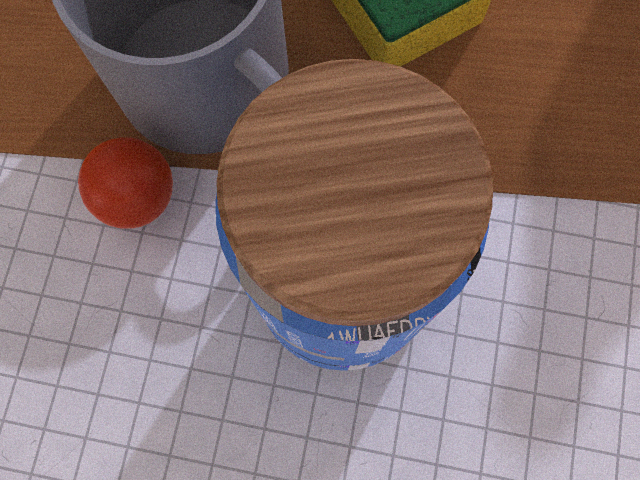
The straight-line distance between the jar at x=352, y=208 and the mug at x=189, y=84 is 12.5 centimetres.
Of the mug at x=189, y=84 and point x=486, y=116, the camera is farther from point x=486, y=116.
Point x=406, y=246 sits 17.6 centimetres from the camera.
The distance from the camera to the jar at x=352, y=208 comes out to 17.9 centimetres.
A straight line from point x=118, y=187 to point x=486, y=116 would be 18.6 centimetres long.
